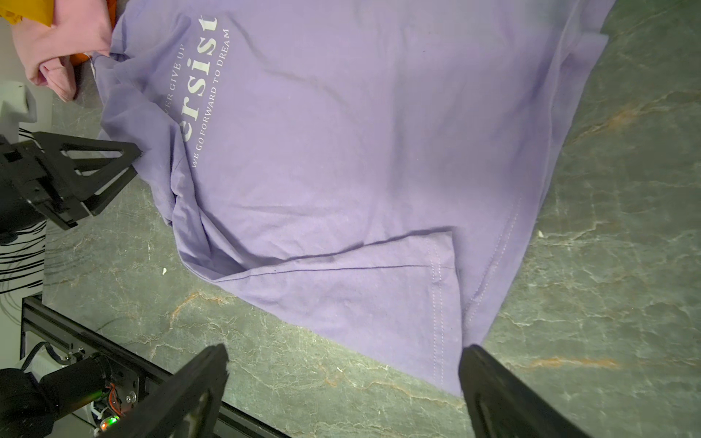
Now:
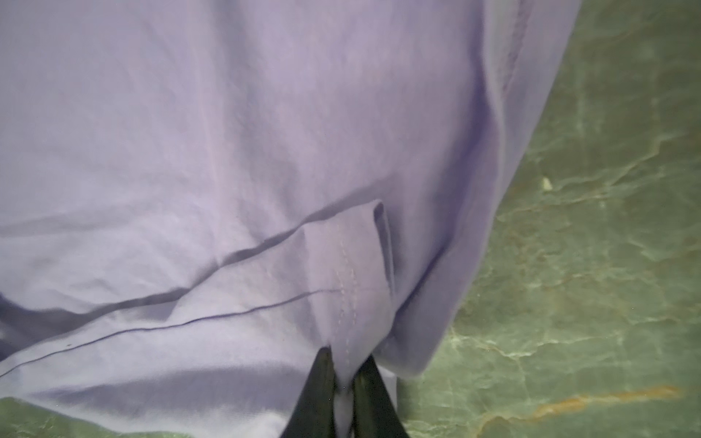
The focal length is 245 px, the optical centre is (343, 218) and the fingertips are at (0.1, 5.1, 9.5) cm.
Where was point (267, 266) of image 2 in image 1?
[389, 249]
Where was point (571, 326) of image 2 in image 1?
[553, 312]
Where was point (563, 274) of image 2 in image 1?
[548, 281]
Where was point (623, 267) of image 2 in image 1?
[581, 283]
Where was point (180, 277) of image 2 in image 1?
[337, 248]
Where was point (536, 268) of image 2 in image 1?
[534, 275]
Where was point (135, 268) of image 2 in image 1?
[316, 238]
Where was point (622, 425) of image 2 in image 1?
[584, 382]
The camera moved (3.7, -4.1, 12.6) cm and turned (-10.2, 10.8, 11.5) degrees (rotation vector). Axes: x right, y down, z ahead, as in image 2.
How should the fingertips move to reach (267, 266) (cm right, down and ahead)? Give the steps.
Match in image 1: (389, 249)
Lens distortion: small
Corrected for the turn = (389, 249) rotated by (10.2, -10.8, -11.5) degrees = (343, 200)
Shift in x = 343 - 267 = 76 px
Pixels from centre = 343 - 343 = 0 px
Depth = (focal length × move right - pixels from centre × move ahead) / shift = (245 × 3.7 - 0 × 12.6) / 76 = (906.5 - 0) / 76 = 906.5 / 76 = 11.9 cm
Right of the camera = (x - centre x) × depth / focal length = (267 - 343) × 11.9 / 245 = -3.7 cm
Down from the camera = (y - centre y) × depth / focal length = (266 - 218) × 11.9 / 245 = 2.3 cm
Offset = (right, down, depth) - fingertips = (-3.7, 2.3, 11.9) - (0.1, 5.1, 9.5) = (-3.8, -2.8, 2.4) cm
Between the fingers? no
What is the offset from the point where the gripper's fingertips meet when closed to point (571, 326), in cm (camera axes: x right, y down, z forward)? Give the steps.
Match in image 1: (553, 312)
Lens distortion: small
Corrected for the turn = (553, 312) rotated by (10.2, -10.8, -11.5) degrees = (486, 224)
Shift in y = 224 - 326 = -102 px
Pixels from centre = 224 - 218 = 6 px
Depth = (focal length × move down - pixels from centre × move ahead) / shift = (245 × (-4.1) - 6 × 12.6) / (-102) = (-1004.5 - 75.6) / (-102) = -1080.1 / (-102) = 10.6 cm
Right of the camera ≈ 9.9 cm
Down from the camera ≈ 4.4 cm
Offset = (right, down, depth) - fingertips = (9.9, 4.4, 10.6) - (0.1, 5.1, 9.5) = (9.8, -0.7, 1.1) cm
Between the fingers? no
